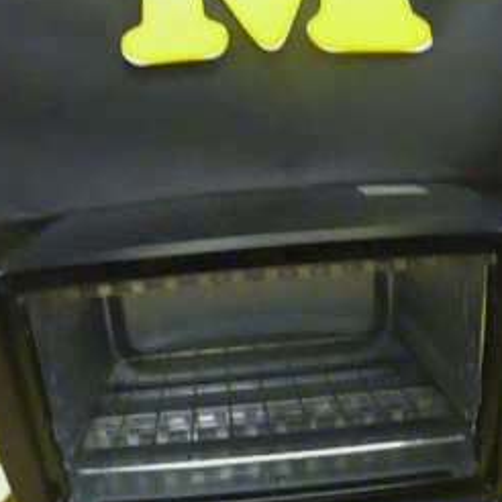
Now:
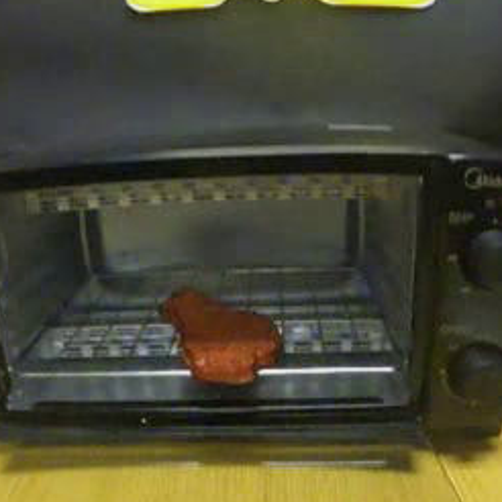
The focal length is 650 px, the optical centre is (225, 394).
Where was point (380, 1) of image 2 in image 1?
[379, 46]
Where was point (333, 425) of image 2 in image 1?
[407, 501]
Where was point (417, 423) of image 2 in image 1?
[487, 491]
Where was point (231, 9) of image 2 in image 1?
[230, 59]
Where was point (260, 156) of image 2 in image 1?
[341, 241]
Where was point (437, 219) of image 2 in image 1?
out of view
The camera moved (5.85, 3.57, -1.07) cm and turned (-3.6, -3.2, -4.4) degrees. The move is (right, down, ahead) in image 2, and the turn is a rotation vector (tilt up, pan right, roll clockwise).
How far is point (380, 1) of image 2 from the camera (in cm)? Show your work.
Match in image 1: (379, 46)
Lens distortion: too large to triangulate
Depth ≈ 54.3 cm
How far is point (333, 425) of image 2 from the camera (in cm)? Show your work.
Match in image 1: (407, 501)
Lens distortion: too large to triangulate
Depth ≈ 36.1 cm
